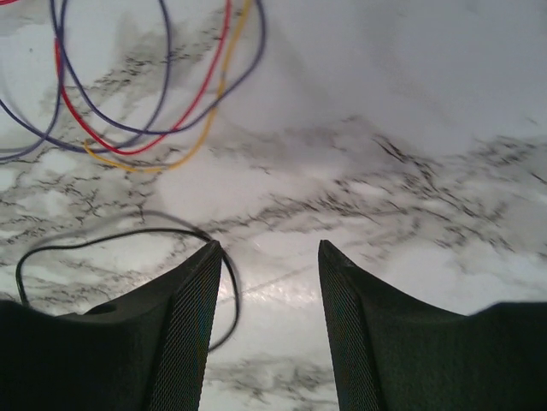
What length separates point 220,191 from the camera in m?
0.19

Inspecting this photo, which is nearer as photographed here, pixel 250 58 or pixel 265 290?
pixel 250 58

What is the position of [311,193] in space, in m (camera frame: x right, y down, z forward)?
(0.020, -0.008, 0.183)

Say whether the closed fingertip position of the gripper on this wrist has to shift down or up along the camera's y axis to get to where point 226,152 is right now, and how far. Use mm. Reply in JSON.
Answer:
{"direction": "up", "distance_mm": 47}

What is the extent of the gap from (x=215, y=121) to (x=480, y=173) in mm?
139

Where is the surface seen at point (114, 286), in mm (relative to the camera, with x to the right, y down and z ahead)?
(-104, 51, 216)

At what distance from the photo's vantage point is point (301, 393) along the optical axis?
228 millimetres

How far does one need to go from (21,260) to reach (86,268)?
0.149ft

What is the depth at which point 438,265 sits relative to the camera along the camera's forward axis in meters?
0.19

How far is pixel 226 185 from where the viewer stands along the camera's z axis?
187 mm

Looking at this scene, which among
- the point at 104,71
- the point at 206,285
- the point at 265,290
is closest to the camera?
the point at 206,285

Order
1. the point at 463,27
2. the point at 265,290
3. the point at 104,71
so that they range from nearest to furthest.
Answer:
the point at 463,27 → the point at 104,71 → the point at 265,290

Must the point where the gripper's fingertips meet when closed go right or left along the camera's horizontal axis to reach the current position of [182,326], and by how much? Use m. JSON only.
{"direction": "left", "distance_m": 0.018}

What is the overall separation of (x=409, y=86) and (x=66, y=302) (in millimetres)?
249

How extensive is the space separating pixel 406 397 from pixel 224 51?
0.528ft

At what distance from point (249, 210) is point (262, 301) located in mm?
60

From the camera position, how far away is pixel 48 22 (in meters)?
0.17

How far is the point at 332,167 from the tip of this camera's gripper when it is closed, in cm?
6.0

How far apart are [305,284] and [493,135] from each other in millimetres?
127

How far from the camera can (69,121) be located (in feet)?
0.60

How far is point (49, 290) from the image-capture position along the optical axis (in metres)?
0.22

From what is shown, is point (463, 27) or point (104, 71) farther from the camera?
point (104, 71)

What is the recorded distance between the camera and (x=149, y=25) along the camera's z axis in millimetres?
165

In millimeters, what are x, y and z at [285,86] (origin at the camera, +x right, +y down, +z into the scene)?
(5, -60, 167)

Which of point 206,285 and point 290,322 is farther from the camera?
point 290,322

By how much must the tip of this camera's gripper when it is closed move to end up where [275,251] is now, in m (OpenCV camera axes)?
(0.006, 0.008, 0.047)

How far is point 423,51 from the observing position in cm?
15.6
